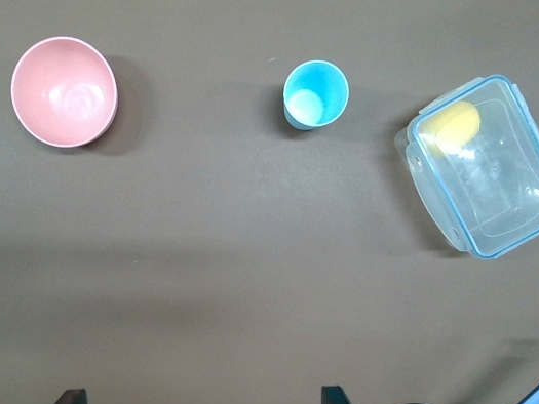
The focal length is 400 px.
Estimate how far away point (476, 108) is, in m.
0.495
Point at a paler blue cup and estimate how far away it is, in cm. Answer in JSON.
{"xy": [315, 94], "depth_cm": 54.5}
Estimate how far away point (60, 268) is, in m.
0.581
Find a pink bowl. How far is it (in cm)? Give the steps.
Location: (64, 92)
Edge pixels: (64, 37), (64, 147)
Size in pixels = 147 - 37 = 110 px
Physical size ≈ 13.5 cm
Depth = focal length * physical size / size in pixels = 400 * 13.5 / 110 = 49.1 cm
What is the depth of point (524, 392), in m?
0.593
